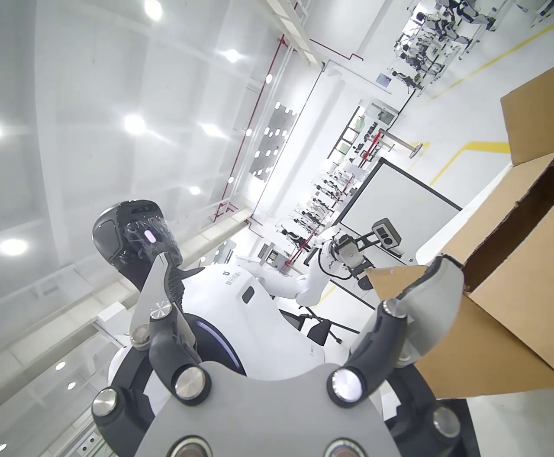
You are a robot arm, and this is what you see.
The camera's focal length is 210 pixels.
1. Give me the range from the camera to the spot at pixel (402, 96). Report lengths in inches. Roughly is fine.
178 in
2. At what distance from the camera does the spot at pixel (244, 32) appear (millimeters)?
3835 mm
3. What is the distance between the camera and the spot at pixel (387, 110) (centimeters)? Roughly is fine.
464 cm
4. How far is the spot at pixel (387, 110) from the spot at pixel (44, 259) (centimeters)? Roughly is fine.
698 cm
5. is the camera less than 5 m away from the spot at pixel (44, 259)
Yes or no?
yes
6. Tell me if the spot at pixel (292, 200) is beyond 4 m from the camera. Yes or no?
yes
